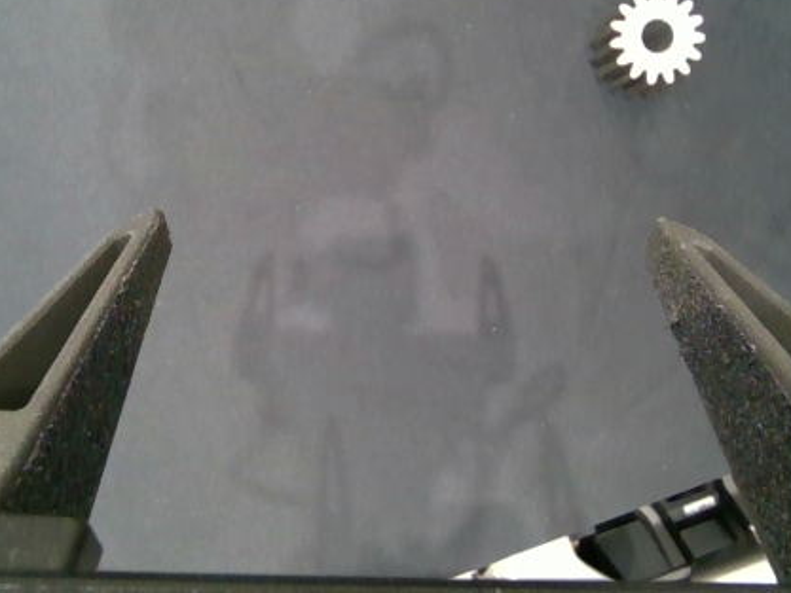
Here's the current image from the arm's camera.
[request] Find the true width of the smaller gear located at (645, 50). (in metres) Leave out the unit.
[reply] 0.040
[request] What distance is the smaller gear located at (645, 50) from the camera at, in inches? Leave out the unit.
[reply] 10.8
